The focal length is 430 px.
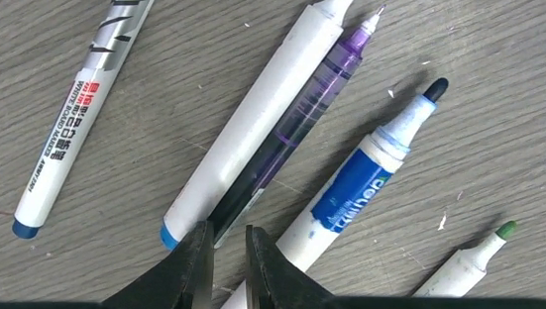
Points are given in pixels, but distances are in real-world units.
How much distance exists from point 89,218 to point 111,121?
0.041 metres

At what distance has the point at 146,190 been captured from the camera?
149 millimetres

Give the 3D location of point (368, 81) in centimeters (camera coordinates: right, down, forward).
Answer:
(2.9, -2.3, 14.0)

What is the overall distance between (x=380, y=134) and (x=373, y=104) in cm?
1.1

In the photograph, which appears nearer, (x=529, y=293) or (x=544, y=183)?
(x=544, y=183)

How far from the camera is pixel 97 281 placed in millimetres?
165

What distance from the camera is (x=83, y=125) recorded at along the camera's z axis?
12.8cm

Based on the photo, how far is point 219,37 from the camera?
0.130 meters

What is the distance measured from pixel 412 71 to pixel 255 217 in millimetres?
72

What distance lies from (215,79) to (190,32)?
0.052 feet

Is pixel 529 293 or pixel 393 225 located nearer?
pixel 393 225

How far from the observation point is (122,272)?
163mm

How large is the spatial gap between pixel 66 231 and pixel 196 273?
8.4cm

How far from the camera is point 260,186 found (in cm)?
14.4

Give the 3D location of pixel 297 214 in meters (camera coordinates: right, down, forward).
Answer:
(0.009, 0.022, 0.159)

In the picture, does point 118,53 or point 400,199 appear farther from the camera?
point 400,199

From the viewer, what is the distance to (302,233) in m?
0.149

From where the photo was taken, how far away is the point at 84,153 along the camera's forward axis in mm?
141

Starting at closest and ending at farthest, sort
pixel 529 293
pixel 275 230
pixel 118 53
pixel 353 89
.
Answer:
1. pixel 118 53
2. pixel 353 89
3. pixel 275 230
4. pixel 529 293

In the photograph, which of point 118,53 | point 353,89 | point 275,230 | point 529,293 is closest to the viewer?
point 118,53

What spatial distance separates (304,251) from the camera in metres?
0.152

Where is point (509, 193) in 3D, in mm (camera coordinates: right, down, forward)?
(86, 15, 163)

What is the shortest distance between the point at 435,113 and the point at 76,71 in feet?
0.380
